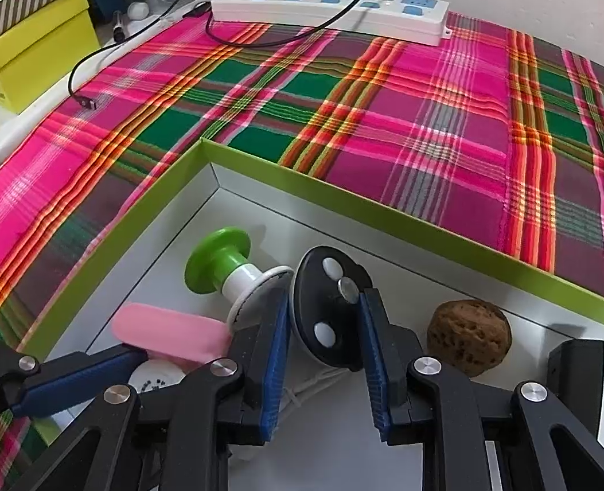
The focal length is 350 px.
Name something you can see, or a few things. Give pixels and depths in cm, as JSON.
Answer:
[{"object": "shallow box", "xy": [467, 248], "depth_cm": 11.9}, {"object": "black disc", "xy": [326, 314], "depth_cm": 12.0}]

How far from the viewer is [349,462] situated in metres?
0.11

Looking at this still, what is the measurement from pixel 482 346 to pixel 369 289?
0.149ft

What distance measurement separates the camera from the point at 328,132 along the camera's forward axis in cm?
20.3

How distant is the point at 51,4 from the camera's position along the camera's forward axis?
0.815 ft

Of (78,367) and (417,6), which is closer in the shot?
(78,367)

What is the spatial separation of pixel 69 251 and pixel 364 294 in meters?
0.17

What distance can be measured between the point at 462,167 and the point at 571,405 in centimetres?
13.8

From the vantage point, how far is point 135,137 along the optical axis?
22.2 centimetres

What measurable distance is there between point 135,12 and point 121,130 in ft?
0.96

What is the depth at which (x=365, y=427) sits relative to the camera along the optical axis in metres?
0.12

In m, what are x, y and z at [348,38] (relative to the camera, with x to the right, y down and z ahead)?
(0.040, -0.184, 0.275)

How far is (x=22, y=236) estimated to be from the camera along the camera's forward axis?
0.18m

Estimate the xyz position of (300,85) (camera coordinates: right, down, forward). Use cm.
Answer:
(-0.2, -11.5, 23.6)

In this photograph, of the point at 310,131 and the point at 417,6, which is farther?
the point at 417,6

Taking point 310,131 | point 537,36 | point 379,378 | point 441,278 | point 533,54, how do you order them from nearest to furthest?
point 379,378 → point 441,278 → point 310,131 → point 533,54 → point 537,36

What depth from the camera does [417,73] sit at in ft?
0.77

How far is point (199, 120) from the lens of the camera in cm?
22.4
